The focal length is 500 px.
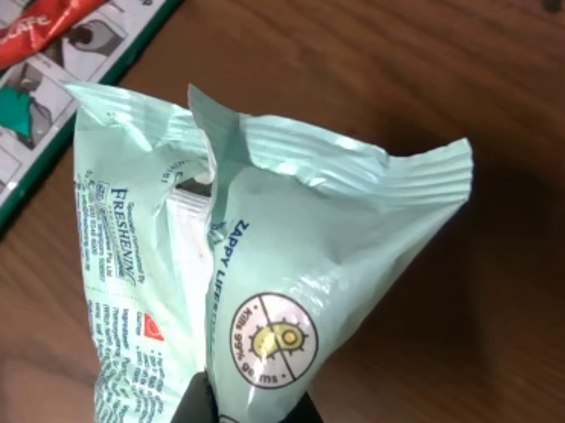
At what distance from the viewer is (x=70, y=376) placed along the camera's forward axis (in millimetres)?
241

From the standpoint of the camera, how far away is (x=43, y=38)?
0.903 feet

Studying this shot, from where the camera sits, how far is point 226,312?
0.249 feet

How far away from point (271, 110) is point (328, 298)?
193 mm

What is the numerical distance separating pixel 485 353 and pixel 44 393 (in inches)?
8.34

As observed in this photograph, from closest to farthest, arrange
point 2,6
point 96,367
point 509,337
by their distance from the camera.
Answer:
1. point 509,337
2. point 96,367
3. point 2,6

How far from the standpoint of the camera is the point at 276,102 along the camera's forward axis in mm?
257

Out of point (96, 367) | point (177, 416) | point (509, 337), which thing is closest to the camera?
point (177, 416)

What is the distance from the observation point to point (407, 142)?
0.784 ft

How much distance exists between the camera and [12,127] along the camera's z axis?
0.875ft

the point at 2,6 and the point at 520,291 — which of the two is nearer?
the point at 520,291

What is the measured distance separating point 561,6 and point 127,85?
0.719 ft

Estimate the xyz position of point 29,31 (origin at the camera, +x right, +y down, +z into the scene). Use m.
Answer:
(-0.145, -0.104, 0.275)

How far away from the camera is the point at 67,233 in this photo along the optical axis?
0.860 ft

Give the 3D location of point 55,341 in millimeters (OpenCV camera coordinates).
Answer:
(-119, 69, 247)

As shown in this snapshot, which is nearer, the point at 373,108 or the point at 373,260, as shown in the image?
the point at 373,260

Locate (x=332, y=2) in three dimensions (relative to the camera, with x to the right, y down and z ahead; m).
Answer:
(0.026, -0.109, 0.265)

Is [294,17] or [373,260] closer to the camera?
[373,260]

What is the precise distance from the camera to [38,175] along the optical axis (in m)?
0.27

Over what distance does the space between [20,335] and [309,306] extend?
0.24 m

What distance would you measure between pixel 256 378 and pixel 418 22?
22.6 centimetres

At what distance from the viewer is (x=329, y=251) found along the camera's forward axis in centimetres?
7.7

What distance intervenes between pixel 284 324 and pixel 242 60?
8.59 inches
